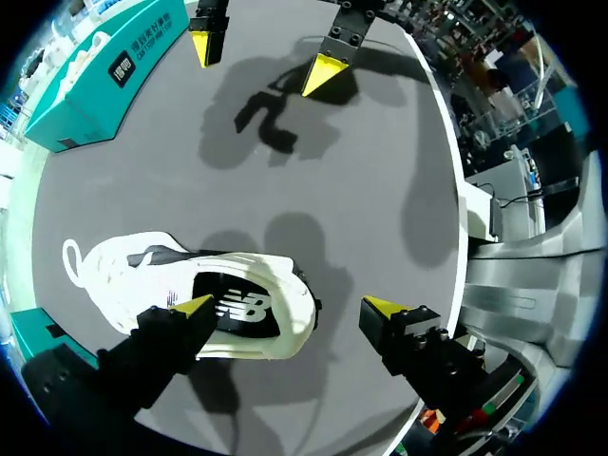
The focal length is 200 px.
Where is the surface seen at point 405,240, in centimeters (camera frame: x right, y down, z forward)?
(15.1, 1.9, 25.3)

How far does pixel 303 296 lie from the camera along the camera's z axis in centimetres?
13.2

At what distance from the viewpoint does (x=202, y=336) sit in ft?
0.28

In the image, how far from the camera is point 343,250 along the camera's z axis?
9.40 inches

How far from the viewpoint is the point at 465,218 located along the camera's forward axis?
287 millimetres

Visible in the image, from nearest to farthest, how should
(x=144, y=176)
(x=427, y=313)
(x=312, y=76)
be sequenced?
(x=427, y=313) < (x=312, y=76) < (x=144, y=176)

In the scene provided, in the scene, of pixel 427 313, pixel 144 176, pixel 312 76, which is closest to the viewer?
pixel 427 313

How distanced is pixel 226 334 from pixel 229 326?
11 millimetres

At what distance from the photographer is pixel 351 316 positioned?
23.2 centimetres

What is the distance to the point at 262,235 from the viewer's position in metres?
0.23

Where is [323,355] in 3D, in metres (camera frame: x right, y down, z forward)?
(0.034, 0.166, 0.222)

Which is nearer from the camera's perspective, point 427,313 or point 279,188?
point 427,313

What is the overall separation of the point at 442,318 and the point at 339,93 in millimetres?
412

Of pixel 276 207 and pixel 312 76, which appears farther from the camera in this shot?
pixel 276 207

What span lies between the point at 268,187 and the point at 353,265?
0.460ft

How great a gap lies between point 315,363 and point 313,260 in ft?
0.46

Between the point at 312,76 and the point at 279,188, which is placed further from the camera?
the point at 279,188

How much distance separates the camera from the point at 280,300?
127 mm

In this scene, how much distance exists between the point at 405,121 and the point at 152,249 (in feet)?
1.34

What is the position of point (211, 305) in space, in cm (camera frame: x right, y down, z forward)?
(-4.8, 4.3, 9.9)

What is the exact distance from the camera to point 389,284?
243mm

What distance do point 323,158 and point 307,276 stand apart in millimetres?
149

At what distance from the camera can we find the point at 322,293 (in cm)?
23.0
